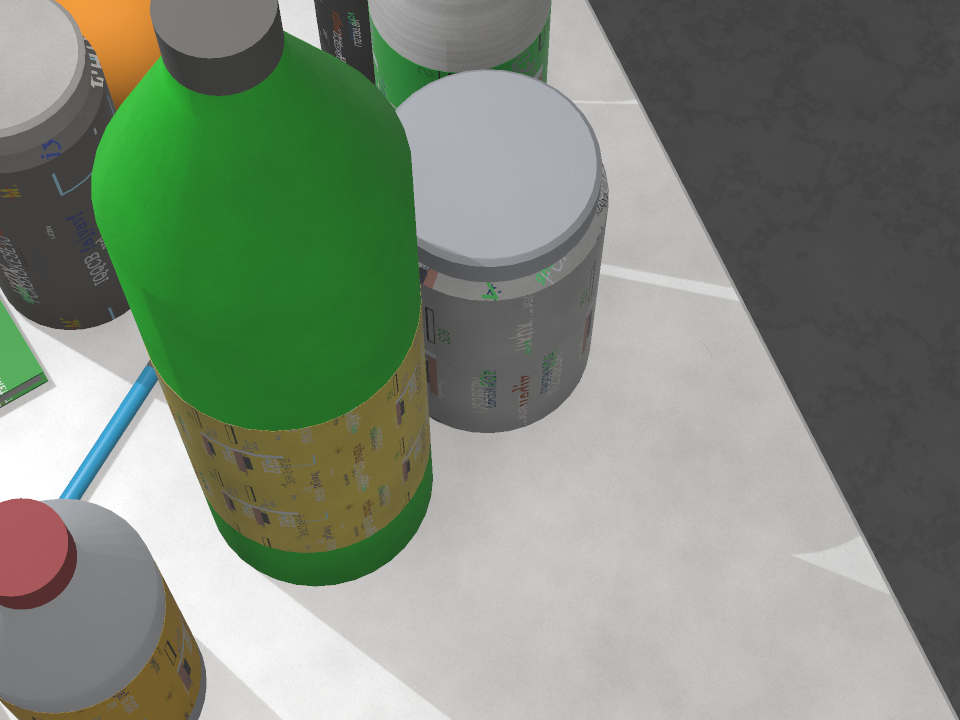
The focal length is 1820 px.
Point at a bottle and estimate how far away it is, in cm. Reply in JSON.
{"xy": [275, 286], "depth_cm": 47.6}
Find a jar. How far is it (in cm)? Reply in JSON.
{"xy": [504, 245], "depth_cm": 59.3}
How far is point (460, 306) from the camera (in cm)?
61.3
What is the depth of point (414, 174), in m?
0.604
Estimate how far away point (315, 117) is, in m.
0.459
